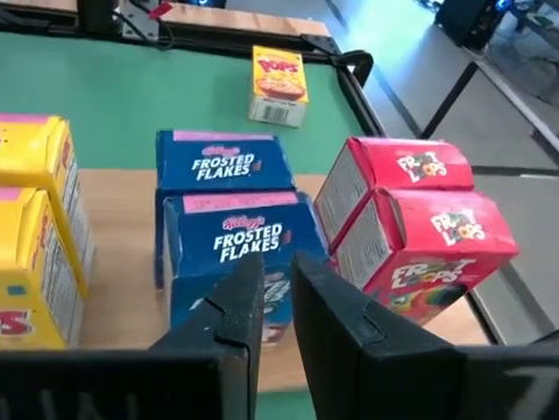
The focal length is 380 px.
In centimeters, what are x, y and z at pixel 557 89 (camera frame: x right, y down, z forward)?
(185.8, -81.0, 268.1)

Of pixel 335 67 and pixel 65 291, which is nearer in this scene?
pixel 65 291

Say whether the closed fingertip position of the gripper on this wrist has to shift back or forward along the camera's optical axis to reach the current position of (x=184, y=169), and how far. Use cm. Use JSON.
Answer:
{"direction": "forward", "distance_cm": 7.1}

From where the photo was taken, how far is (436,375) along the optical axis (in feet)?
0.132

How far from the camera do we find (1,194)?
0.476ft

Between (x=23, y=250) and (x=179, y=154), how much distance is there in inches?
3.20

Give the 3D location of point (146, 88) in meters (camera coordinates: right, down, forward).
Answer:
(-0.168, -0.153, 0.462)

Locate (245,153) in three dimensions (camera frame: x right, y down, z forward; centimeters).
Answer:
(-1.8, -2.9, 19.5)

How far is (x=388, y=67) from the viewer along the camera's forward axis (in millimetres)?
2442

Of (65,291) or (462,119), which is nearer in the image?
(65,291)

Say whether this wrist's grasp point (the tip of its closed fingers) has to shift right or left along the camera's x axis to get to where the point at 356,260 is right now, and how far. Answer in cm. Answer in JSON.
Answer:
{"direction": "right", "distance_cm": 4.3}

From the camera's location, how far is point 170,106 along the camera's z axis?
45.4 cm

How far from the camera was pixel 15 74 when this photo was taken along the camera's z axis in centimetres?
42.1

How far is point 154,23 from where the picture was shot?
1.770 feet

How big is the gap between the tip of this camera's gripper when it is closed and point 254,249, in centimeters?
5.3

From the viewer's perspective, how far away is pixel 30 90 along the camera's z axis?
1.344 feet

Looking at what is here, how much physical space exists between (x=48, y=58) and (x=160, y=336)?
0.401 metres

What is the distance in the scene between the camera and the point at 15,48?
447 millimetres

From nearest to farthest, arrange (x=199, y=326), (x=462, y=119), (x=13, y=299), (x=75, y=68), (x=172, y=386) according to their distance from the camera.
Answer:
(x=172, y=386), (x=199, y=326), (x=13, y=299), (x=75, y=68), (x=462, y=119)

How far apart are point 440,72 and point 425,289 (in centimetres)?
270.2

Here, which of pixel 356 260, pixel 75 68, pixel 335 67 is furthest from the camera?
pixel 335 67

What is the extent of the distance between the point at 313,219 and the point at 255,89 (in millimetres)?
331

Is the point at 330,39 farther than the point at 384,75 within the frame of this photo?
No

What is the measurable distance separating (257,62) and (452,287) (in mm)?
388

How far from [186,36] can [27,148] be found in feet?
1.493

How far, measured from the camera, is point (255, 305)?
3.01 inches

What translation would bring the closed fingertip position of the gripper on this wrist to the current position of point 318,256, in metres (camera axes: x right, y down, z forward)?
(0.016, 0.002, 0.059)
